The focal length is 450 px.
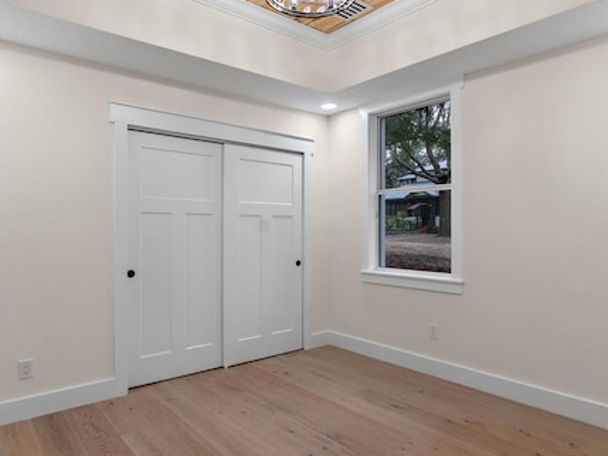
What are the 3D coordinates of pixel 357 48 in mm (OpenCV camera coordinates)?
(451, -1493, 3770)

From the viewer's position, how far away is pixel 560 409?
2935 mm

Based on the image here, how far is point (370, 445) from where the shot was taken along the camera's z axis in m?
2.59

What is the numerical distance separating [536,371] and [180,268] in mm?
2774

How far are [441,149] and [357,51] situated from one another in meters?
1.07

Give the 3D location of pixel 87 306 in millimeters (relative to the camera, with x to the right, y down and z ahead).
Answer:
(-1518, 553, 3240)

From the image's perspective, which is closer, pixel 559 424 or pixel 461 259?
pixel 559 424

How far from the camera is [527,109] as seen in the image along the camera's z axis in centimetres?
314

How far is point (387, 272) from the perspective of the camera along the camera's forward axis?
412 cm

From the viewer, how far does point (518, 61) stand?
10.5 feet

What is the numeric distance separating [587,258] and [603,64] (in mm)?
1220

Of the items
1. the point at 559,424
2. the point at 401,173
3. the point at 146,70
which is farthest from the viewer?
the point at 401,173

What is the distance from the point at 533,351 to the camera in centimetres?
310

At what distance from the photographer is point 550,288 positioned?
3.02 metres

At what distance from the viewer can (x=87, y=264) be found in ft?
10.6

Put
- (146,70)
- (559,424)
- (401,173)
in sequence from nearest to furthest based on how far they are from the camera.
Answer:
(559,424) → (146,70) → (401,173)

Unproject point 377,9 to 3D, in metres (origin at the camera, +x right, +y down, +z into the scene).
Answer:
(0.57, -1.68, 3.47)

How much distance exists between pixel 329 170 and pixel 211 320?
1.91m

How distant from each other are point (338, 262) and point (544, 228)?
207 centimetres

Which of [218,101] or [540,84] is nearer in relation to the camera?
[540,84]

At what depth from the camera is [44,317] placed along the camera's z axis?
3.07m

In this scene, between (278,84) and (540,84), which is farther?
(278,84)

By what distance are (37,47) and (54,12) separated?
0.50 metres
